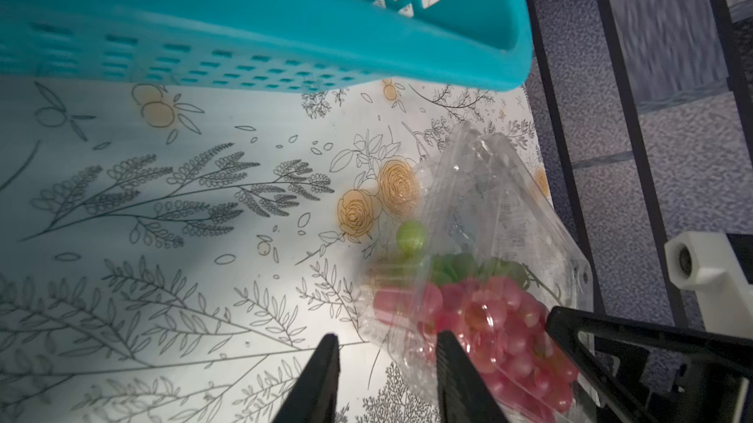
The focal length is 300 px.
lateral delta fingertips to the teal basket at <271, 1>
0.022 metres left
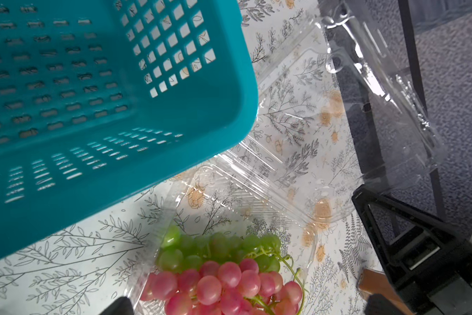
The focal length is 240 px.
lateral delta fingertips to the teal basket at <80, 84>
0.124 metres left
